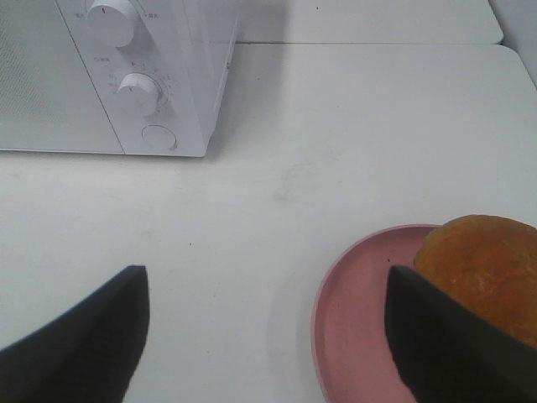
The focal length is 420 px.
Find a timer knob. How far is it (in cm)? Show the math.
Position in the image: (138, 92)
Edges: (130, 112), (147, 76)
Span in pixels = sqrt((147 - 130)^2 + (112 - 76)^2) = 40 px
Real span: about 3.8 cm
Distance = focal length * real span / span in pixels = 420 * 3.8 / 40 = 39.9 cm
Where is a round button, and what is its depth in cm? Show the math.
Position in the image: (112, 18)
Edges: (88, 23), (138, 23)
Span in pixels = 138 - 88 = 50 px
Real span: about 3.7 cm
Distance = focal length * real span / span in pixels = 420 * 3.7 / 50 = 31.1 cm
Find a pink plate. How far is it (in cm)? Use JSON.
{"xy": [357, 371], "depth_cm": 32.6}
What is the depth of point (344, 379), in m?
0.323
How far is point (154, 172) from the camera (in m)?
0.471
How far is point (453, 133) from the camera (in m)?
0.493
